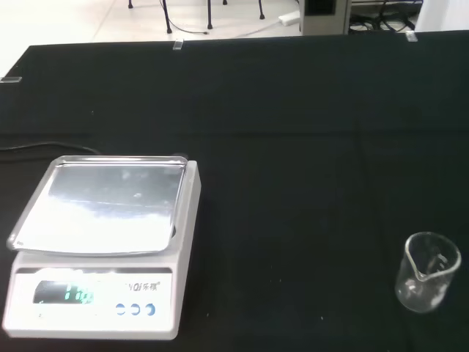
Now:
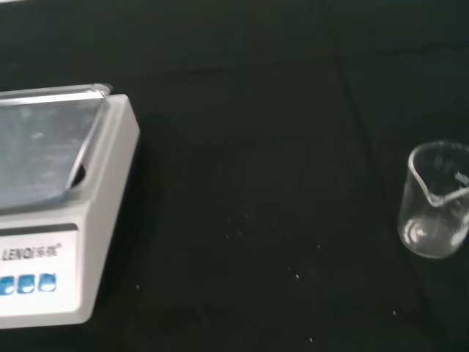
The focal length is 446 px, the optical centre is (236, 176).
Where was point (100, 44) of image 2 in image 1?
[163, 100]
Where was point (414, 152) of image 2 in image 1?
[410, 238]
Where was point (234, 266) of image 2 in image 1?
[275, 305]
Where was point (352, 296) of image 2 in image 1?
[359, 335]
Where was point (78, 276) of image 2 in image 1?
[171, 306]
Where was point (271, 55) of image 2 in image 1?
[304, 125]
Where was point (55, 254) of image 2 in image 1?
[155, 289]
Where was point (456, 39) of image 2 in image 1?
[455, 126]
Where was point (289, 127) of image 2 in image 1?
[317, 193]
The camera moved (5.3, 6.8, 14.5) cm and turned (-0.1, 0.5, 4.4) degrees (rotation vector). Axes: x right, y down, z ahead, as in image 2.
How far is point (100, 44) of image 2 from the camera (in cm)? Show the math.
Match in image 1: (163, 100)
Lens distortion: small
Without the rotation = (163, 100) rotated by (0.1, -0.5, -4.4) degrees = (153, 105)
Shift in y = 105 − 44 = 61 px
Pixels from centre = 105 − 176 = -71 px
Depth = (focal length × move down − pixels from centre × move ahead) ÷ shift = (446 × 6.8 − (-71) × 14.5) ÷ 61 = (3032.8 − (-1029.5)) ÷ 61 = 4062.3 ÷ 61 = 66.6 cm
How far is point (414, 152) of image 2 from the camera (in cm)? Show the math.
Match in image 1: (410, 238)
Lens distortion: small
Without the rotation = (410, 238) rotated by (0.1, -0.5, -4.4) degrees = (410, 224)
Shift in y = 224 − 152 = 72 px
Pixels from centre = 224 − 176 = 48 px
Depth = (focal length × move down − pixels from centre × move ahead) ÷ shift = (446 × 6.8 − 48 × 14.5) ÷ 72 = (3032.8 − 696) ÷ 72 = 2336.8 ÷ 72 = 32.5 cm
